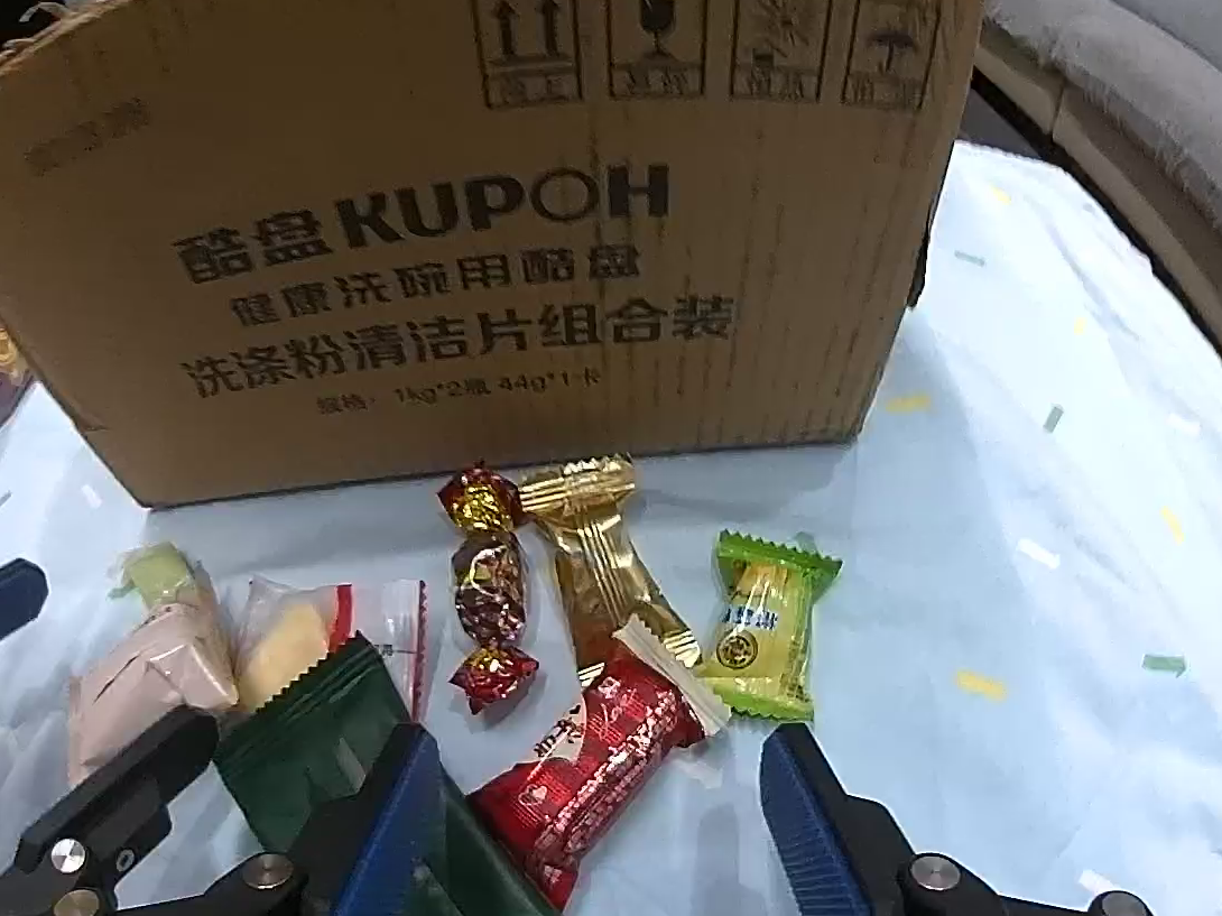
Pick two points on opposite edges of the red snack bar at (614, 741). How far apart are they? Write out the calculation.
True span ~ 5.4 cm
Edges: (513, 857), (682, 665)
Span in the image = sqrt((682 - 513)**2 + (857 - 665)**2) = 256 px
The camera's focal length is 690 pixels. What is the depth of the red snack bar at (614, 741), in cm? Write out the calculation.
Distance = focal length * true span / span in the image = 690 * 5.4 / 256 = 14.6 cm
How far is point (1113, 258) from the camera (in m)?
0.249
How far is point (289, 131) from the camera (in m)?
0.099
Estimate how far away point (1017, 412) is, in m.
0.199
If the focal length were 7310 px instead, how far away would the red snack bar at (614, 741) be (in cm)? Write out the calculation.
Distance = focal length * true span / span in the image = 7310 * 5.4 / 256 = 154.2 cm
